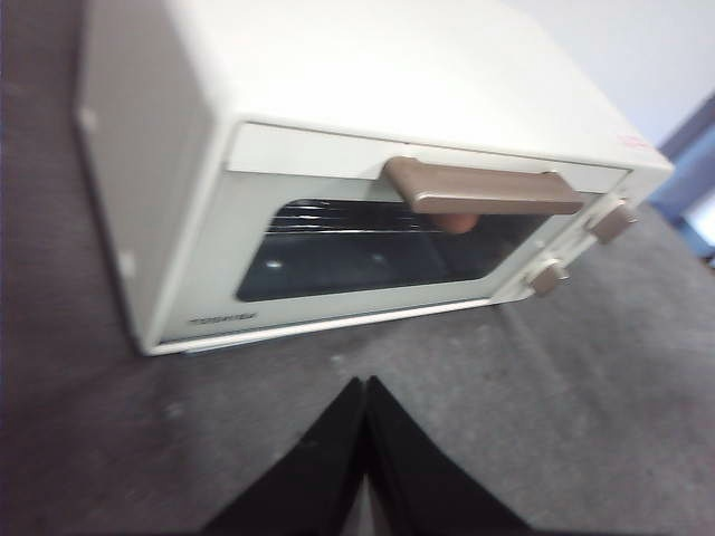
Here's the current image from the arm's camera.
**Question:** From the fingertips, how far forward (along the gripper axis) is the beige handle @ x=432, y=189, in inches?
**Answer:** 4.9 inches or so.

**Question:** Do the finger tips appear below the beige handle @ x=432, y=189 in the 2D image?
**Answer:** Yes.

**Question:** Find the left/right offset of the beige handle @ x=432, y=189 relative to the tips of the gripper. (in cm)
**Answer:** Something like 3.0 centimetres right.

